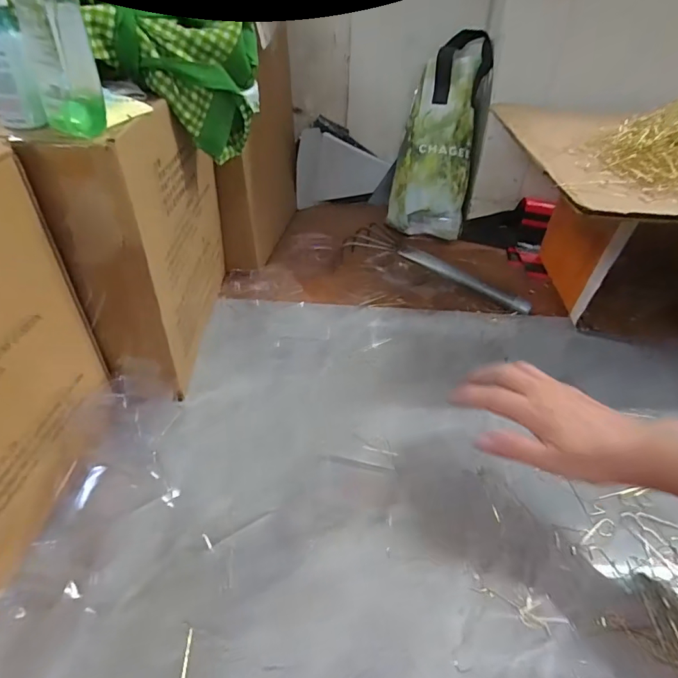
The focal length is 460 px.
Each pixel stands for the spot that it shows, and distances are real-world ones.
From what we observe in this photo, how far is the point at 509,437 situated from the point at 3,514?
1.266 feet

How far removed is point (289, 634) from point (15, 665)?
18.7 cm

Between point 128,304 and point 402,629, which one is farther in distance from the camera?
point 128,304

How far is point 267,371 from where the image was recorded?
1.781 feet

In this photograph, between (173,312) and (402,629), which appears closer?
(402,629)

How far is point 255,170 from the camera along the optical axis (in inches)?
25.87

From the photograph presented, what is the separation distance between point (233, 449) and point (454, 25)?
78.1 centimetres

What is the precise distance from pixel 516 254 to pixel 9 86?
29.28 inches

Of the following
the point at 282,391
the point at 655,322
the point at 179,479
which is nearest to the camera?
the point at 179,479

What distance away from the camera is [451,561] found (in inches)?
14.76

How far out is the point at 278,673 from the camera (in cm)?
30.7

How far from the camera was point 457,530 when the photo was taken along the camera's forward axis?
397 mm

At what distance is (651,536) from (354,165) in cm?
77.8

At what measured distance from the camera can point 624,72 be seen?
3.427 ft

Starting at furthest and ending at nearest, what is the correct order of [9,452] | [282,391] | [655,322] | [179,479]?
[655,322], [282,391], [179,479], [9,452]

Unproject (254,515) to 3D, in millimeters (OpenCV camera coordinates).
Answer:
(-73, 152, 400)

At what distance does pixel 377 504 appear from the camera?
40.9 cm

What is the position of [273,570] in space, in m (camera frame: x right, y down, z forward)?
(-0.051, 0.180, 0.360)

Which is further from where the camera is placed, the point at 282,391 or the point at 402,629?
the point at 282,391

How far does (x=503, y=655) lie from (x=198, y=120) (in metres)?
0.524

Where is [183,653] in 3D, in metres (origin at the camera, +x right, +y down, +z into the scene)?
(-0.108, 0.219, 0.323)

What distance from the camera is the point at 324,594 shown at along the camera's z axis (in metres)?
0.344

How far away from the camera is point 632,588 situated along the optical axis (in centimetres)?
35.9
